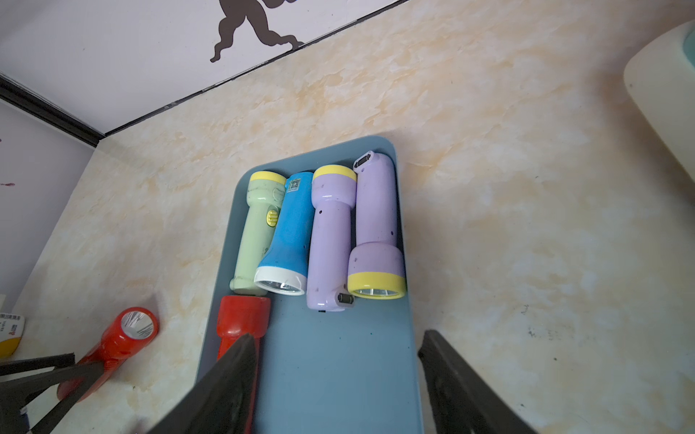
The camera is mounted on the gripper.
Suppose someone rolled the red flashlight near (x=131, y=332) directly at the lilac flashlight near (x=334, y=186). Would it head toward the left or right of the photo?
right
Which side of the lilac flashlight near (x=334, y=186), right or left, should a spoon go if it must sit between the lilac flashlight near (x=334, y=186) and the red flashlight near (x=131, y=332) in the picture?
left
